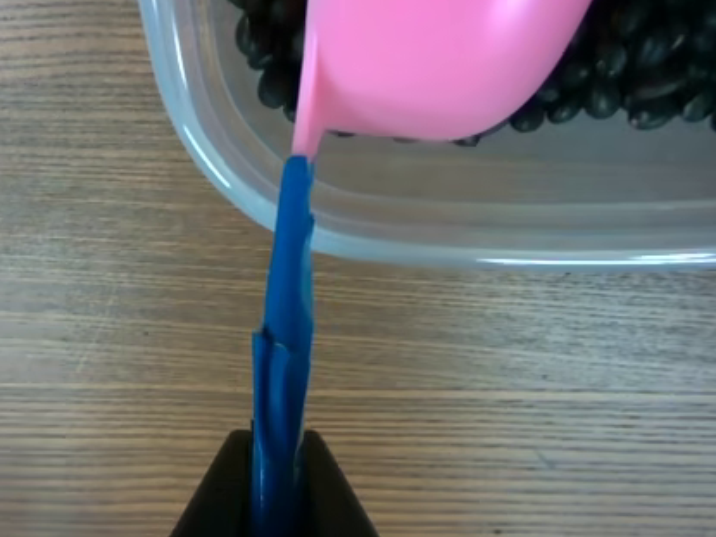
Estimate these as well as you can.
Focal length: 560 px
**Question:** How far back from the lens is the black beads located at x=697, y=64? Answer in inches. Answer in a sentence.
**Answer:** The picture puts the black beads located at x=697, y=64 at a depth of 5.2 in.

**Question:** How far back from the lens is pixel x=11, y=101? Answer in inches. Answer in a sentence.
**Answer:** The picture puts pixel x=11, y=101 at a depth of 6.0 in.

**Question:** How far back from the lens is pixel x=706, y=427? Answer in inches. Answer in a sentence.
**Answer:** The picture puts pixel x=706, y=427 at a depth of 9.6 in.

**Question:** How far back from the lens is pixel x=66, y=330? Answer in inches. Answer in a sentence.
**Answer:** The picture puts pixel x=66, y=330 at a depth of 7.7 in.

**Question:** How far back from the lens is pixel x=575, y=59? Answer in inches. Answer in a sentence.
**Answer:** The picture puts pixel x=575, y=59 at a depth of 5.3 in.

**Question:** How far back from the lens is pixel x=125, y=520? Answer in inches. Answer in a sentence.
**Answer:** The picture puts pixel x=125, y=520 at a depth of 10.0 in.

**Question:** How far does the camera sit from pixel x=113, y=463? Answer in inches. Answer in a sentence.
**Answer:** Measured from the camera, pixel x=113, y=463 is 9.2 in away.

